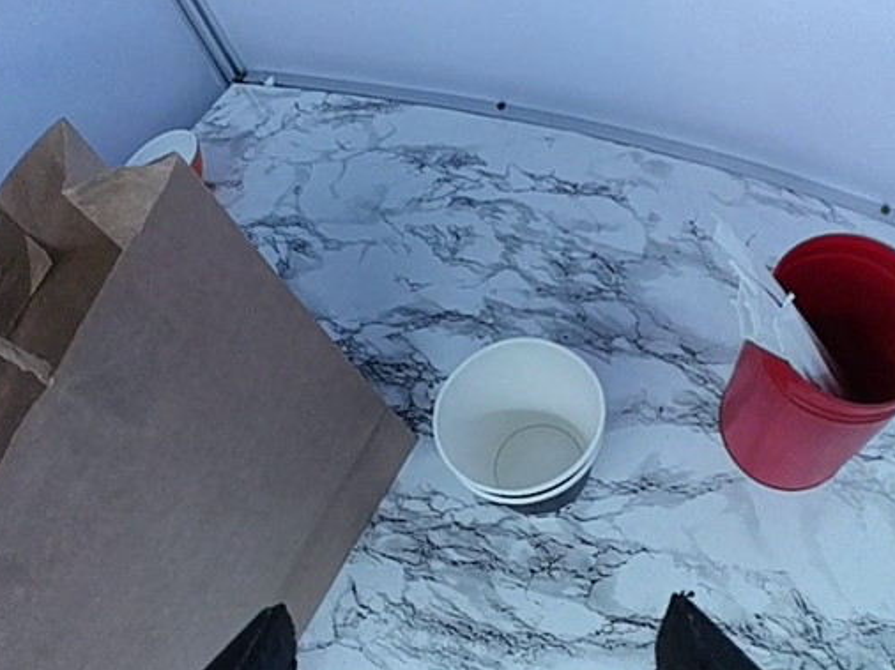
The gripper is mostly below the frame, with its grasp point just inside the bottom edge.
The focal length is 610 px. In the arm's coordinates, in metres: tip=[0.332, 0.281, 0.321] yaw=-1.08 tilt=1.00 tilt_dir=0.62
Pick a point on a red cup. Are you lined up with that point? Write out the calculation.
Red cup: at (867, 301)
Spot straight below the gripper: (572, 650)
Error right in the image ≈ 0.200 m
Error up in the image ≈ 0.169 m
Image right, in the arm's axes = (cos(yaw), sin(yaw)) = (cos(-1.08), sin(-1.08)) = (0.471, -0.882)
Image up, in the arm's axes = (-sin(yaw), cos(yaw)) = (0.882, 0.471)
Move = error right × image right + error up × image up = 0.200 × (0.471, -0.882) + 0.169 × (0.882, 0.471) = (0.243, -0.097) m
Target = tip + move = (0.332, 0.281) + (0.243, -0.097) = (0.575, 0.184) m
Distance to move = √(0.243² + (-0.097)²) = 0.262 m
Lined up (within 0.02 m)? 0.262 ≥ 0.02, so no
